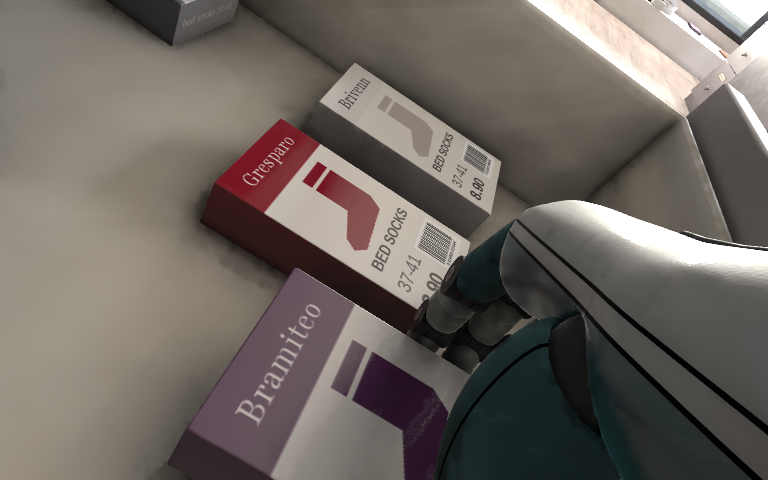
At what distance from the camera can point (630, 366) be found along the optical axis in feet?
0.221

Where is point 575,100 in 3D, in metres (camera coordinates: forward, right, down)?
(0.360, 0.137, -0.100)

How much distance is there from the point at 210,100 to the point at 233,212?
0.107 metres

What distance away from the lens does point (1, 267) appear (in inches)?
7.56

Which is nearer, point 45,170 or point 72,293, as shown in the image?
point 72,293

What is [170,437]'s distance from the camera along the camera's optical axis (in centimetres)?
18.5

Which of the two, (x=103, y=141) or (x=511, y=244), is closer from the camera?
(x=511, y=244)

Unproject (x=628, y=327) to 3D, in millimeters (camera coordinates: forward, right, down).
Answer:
(71, 35, 12)

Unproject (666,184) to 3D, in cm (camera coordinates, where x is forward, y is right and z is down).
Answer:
(31.1, 17.4, -3.4)

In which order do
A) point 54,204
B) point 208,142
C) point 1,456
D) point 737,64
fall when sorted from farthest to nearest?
point 737,64 > point 208,142 > point 54,204 > point 1,456

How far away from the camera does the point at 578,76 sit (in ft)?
1.148

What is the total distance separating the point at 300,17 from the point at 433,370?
1.006ft

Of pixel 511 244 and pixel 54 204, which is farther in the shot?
pixel 54 204

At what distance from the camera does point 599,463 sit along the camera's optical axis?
81 mm

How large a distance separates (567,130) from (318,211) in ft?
0.721

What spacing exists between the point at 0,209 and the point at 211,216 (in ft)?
0.270

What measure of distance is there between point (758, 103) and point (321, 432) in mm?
1917

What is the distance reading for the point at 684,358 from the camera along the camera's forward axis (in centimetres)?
6.2

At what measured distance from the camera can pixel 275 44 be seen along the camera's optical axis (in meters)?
0.382

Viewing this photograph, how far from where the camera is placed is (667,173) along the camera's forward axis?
1.043ft

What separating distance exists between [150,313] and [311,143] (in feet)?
0.407

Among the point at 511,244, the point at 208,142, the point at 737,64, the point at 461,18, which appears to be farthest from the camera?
the point at 737,64

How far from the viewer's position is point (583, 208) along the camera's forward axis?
0.118m
